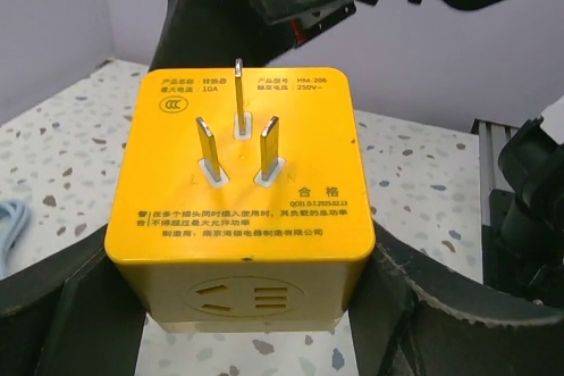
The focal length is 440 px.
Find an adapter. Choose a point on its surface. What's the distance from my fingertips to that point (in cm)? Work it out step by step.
Where the fingertips would meet: pixel (248, 212), depth ~ 14.8 cm
Adapter: pixel (241, 228), depth ~ 9.8 cm
Ahead = object depth - fingertip depth = 9.8 - 14.8 = -5.0 cm
Right of the fingertips ~ 0.1 cm
Down from the fingertips ~ -0.5 cm
Total distance = sqrt(ahead**2 + right**2 + down**2) = sqrt((-5.0)**2 + 0.1**2 + (-0.5)**2) = 5.0 cm
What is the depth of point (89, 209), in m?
0.537
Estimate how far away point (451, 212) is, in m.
0.558
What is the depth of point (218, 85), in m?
0.125
